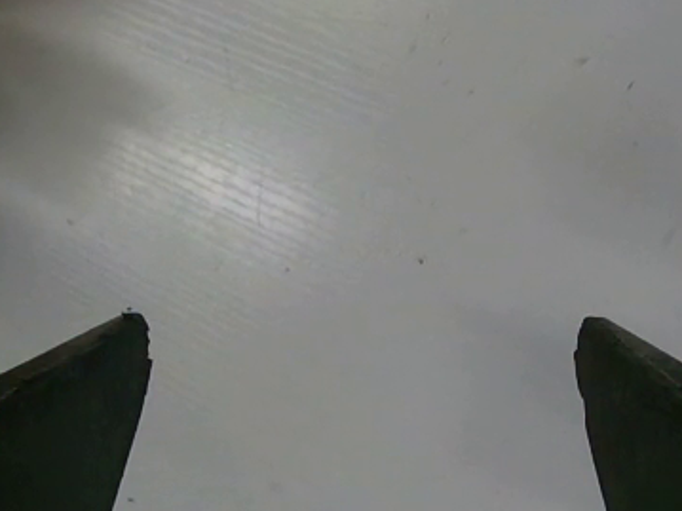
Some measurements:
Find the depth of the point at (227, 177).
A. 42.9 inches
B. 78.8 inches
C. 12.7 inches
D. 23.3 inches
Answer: C
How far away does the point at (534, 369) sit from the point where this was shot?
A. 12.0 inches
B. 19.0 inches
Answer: A
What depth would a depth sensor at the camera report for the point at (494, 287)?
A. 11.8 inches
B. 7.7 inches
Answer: A
